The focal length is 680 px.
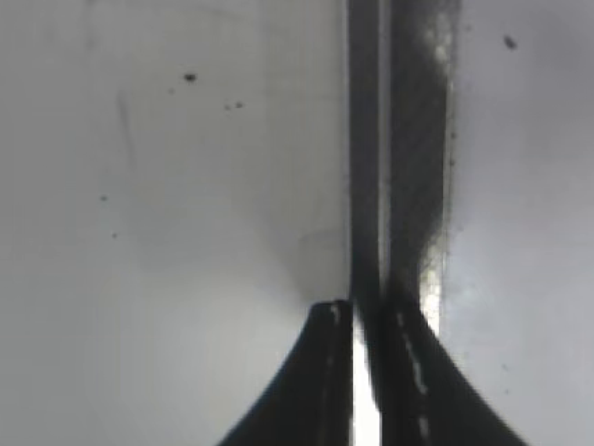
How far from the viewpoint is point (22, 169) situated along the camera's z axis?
0.384 feet

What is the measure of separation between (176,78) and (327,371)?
0.163ft

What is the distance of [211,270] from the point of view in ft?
0.410

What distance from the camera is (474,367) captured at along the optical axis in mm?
127

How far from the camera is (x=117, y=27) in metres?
0.103

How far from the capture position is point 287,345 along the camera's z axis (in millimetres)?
131

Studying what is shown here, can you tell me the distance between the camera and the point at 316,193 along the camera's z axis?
0.116m

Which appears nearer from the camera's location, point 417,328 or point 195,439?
point 417,328

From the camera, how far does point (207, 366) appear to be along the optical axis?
13.4cm

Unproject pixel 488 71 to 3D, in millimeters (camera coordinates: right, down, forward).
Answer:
(29, -23, 102)

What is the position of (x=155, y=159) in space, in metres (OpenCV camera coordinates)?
(-0.023, -0.011, 0.115)

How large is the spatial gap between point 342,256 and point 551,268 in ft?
0.120

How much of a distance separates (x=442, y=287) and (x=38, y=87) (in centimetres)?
7.4

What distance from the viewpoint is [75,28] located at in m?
0.103

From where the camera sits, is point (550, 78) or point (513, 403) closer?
point (550, 78)

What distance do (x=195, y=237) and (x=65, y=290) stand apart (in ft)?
0.086

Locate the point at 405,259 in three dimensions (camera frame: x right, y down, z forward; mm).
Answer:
(19, 6, 117)

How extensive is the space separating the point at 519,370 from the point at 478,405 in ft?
0.146

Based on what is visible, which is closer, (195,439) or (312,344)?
(312,344)

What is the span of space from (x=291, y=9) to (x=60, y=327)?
0.242 feet

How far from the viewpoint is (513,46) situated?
0.329 feet
